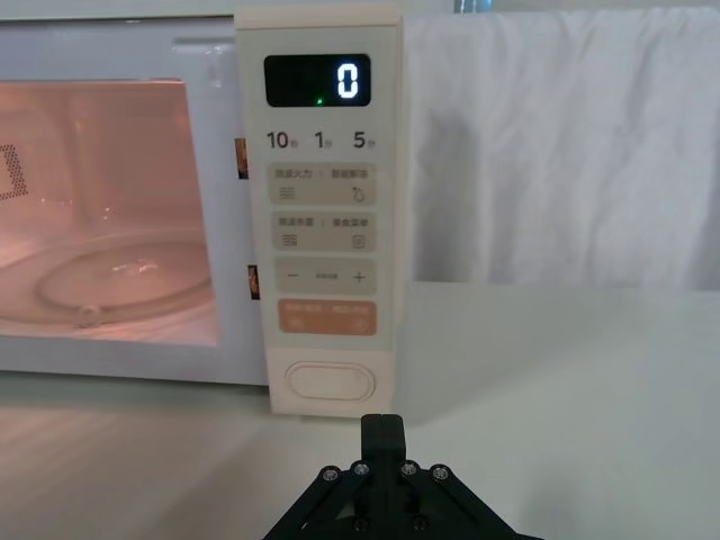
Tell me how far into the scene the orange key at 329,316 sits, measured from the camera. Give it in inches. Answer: 10.5 in from the camera.
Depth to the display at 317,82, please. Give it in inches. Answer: Somewhere near 8.5 in.
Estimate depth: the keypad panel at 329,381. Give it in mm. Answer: 284 mm or so.
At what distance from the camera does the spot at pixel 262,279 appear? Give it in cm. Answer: Somewhere near 26.0 cm.
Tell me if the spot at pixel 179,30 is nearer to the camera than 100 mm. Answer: No
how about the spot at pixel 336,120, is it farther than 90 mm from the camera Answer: Yes
